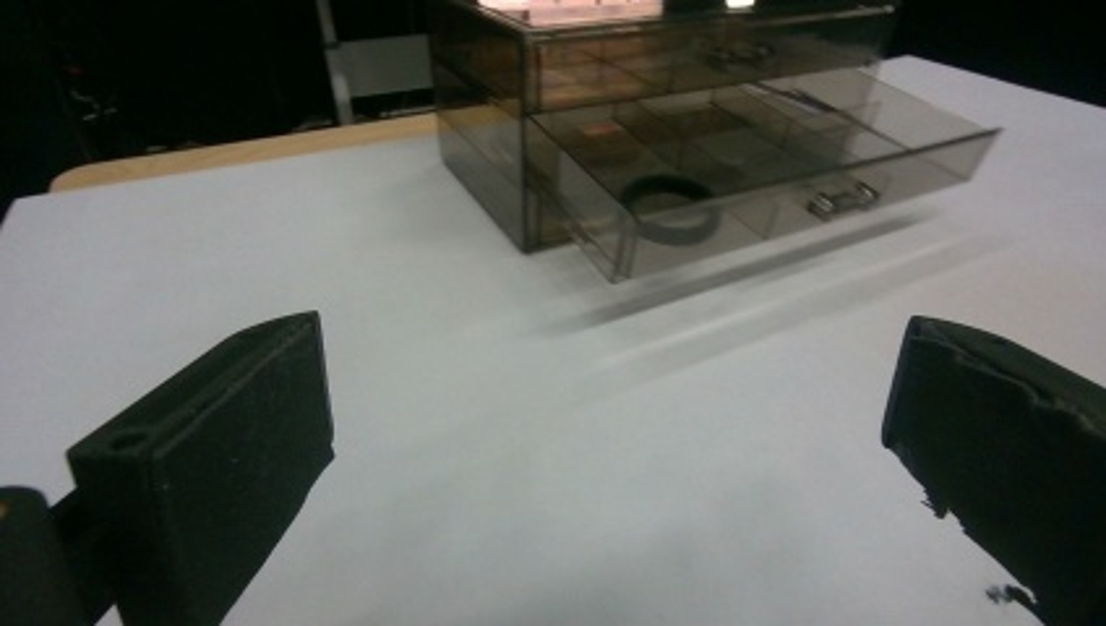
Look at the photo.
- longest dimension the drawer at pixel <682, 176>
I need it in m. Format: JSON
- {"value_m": 0.231}
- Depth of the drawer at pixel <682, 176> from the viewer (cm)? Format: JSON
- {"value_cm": 29.1}
